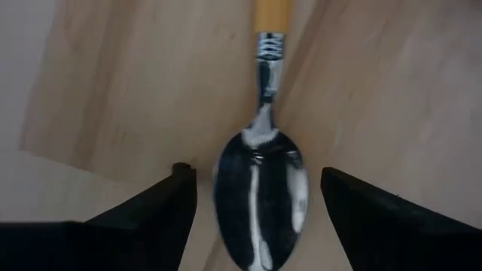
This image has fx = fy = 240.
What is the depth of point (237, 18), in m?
0.101
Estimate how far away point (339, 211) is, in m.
0.091
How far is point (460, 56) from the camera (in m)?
0.119
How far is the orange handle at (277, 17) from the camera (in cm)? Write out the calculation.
Real size ~ 1.4 cm
Opposite edges: (255, 17), (290, 17)
Size in pixels = 290 - 255 = 35 px
Distance from the camera = focal length * real size / size in pixels = 240 * 1.4 / 35 = 9.6 cm
